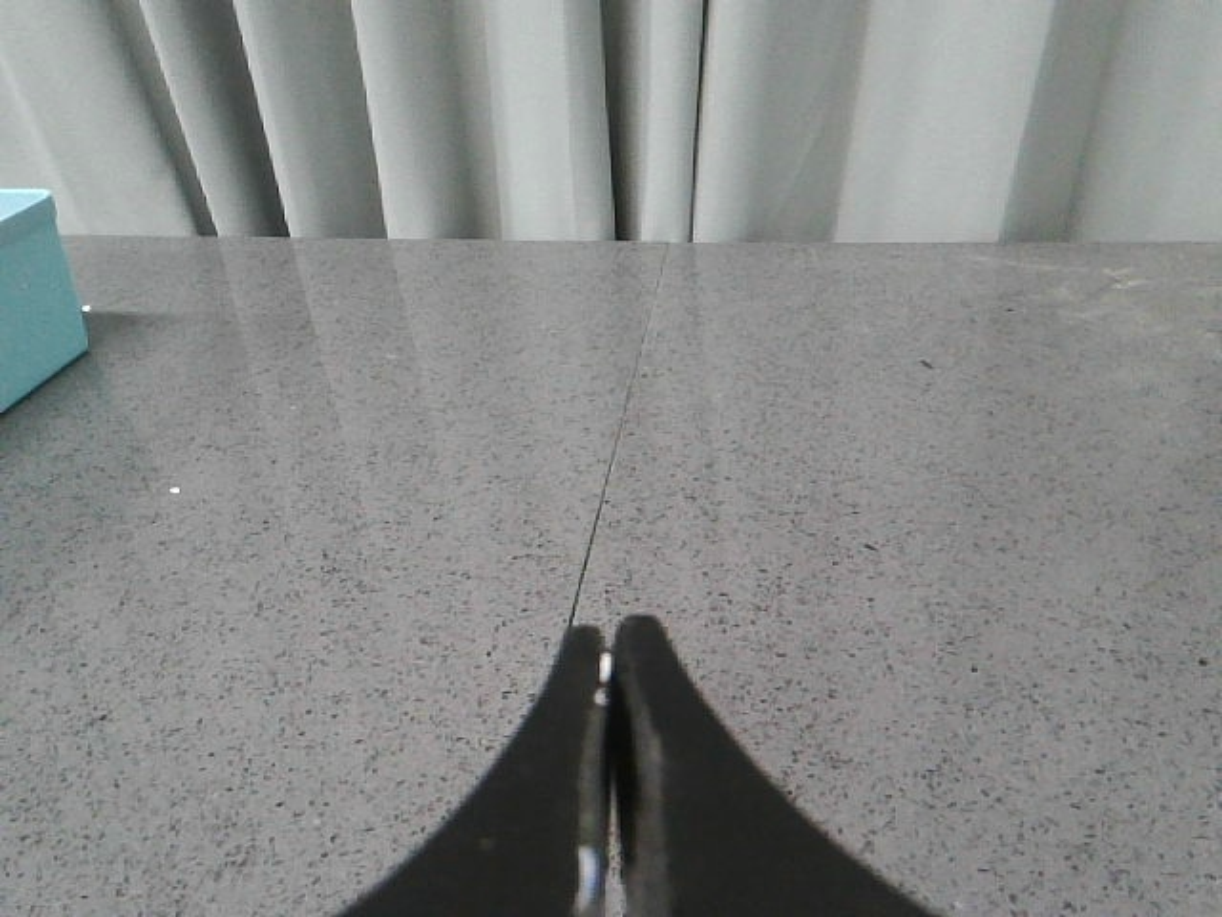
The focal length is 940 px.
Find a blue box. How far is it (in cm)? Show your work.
Position in the image: (44, 339)
Endpoints: (43, 191), (43, 381)
Apparent span = 381 - 191 = 190 px
Actual span ≈ 11.0 cm
Depth = focal length * actual span / apparent span = 940 * 11.0 / 190 = 54.4 cm
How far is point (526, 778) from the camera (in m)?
0.079
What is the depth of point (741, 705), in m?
0.341
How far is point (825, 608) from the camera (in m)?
0.380
